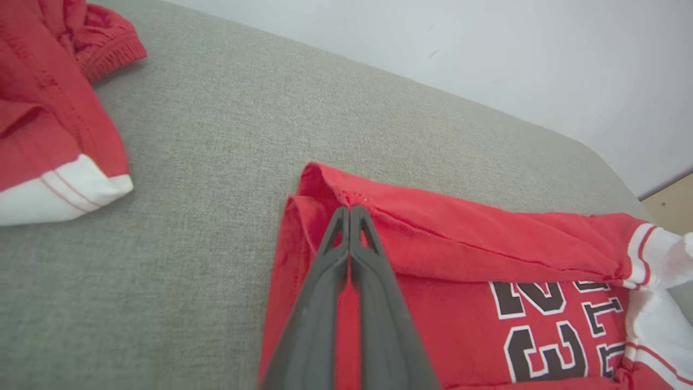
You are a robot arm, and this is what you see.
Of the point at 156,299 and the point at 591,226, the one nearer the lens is the point at 156,299.
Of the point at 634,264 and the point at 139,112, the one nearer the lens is the point at 139,112.
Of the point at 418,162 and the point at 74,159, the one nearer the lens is the point at 74,159.
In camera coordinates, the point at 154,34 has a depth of 20.3 centimetres.
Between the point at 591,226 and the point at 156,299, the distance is 32.3 centimetres.
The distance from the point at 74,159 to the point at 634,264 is 38.5 centimetres.
